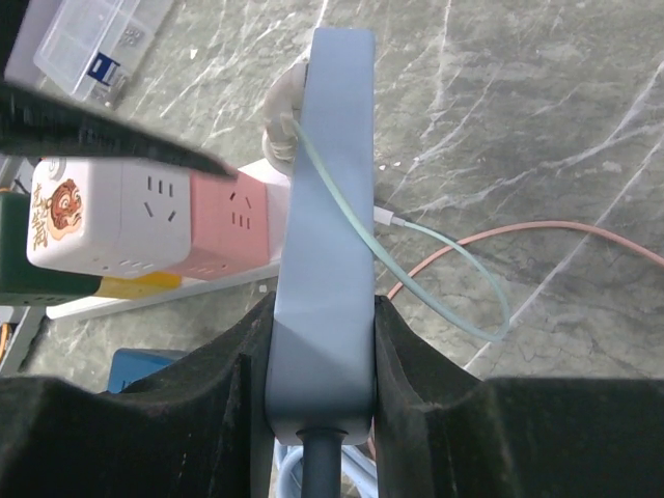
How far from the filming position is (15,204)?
24.4 centimetres

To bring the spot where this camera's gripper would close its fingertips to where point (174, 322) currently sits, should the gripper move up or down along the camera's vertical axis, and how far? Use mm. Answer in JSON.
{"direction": "down", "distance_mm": 42}

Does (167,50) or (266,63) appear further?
(167,50)

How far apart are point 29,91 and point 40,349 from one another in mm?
464

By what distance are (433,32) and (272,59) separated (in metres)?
0.142

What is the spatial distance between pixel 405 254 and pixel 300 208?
0.149m

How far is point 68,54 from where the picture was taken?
0.486 m

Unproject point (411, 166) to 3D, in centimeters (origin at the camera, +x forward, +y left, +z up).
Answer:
(28.6, -5.1, 5.3)

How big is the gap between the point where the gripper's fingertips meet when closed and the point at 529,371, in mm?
135

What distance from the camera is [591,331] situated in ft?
0.702

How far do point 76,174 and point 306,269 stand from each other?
14.1 cm

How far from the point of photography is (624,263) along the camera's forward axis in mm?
213

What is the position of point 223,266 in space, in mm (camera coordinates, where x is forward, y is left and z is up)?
(278, 66, -10)

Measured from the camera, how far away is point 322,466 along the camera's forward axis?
10.6 centimetres

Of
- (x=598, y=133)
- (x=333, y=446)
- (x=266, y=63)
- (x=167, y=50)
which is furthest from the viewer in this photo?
(x=167, y=50)

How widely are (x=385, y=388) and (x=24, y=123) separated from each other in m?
0.099

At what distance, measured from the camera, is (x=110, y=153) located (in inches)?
4.52

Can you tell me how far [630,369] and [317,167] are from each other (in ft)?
0.571

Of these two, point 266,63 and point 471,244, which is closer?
point 471,244

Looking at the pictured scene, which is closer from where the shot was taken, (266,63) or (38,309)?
(266,63)

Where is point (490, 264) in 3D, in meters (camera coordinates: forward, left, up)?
(0.247, -0.088, -0.008)

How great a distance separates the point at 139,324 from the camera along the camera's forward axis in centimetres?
39.6

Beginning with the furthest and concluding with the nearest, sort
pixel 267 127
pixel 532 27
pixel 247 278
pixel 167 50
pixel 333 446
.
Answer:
1. pixel 167 50
2. pixel 247 278
3. pixel 532 27
4. pixel 267 127
5. pixel 333 446

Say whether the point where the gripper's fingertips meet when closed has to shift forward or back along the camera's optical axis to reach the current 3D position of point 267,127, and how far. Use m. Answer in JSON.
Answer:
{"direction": "forward", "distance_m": 0.061}

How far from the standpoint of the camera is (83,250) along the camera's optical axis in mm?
206

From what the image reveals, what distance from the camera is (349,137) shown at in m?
0.157

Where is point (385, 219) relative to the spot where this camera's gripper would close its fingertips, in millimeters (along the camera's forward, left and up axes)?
(138, -36, 37)
